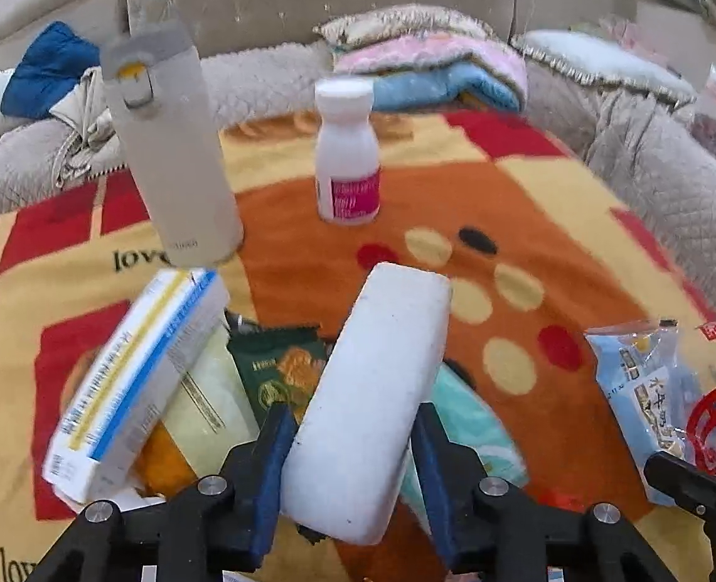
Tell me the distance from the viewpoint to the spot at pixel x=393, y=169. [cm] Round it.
about 35 cm
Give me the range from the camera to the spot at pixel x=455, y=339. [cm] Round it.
about 23 cm
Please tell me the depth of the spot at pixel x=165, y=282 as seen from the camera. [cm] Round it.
about 18 cm
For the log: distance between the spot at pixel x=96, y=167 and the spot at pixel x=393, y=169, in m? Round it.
about 0.85 m
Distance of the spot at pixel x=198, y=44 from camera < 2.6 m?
yes
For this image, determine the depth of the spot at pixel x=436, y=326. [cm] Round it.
about 13 cm
